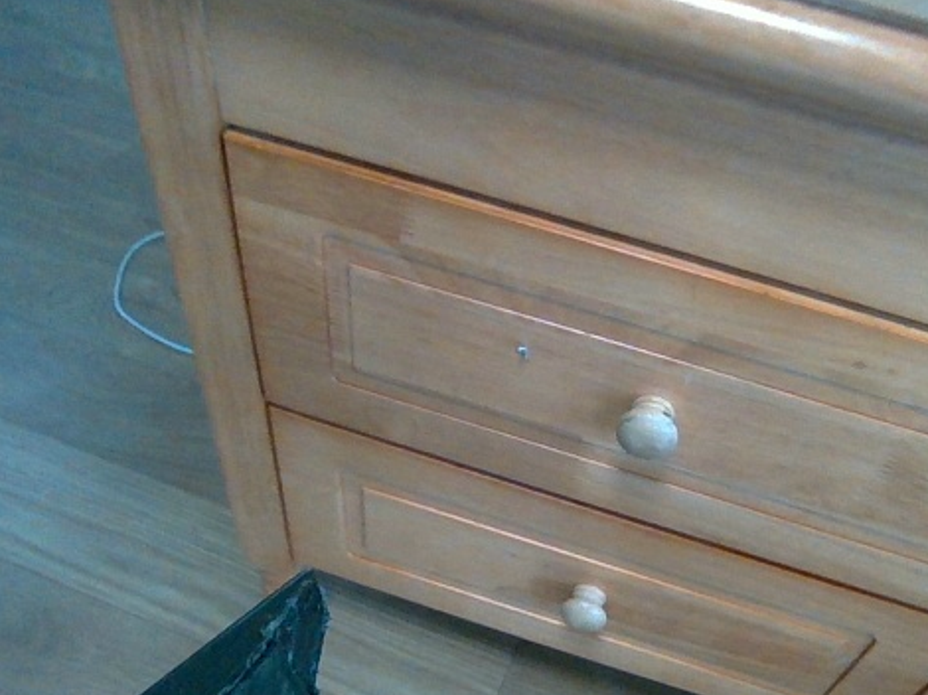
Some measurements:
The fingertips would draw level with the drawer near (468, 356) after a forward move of 9.0 in.
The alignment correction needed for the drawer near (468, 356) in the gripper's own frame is 2.0 in left and 3.1 in down.
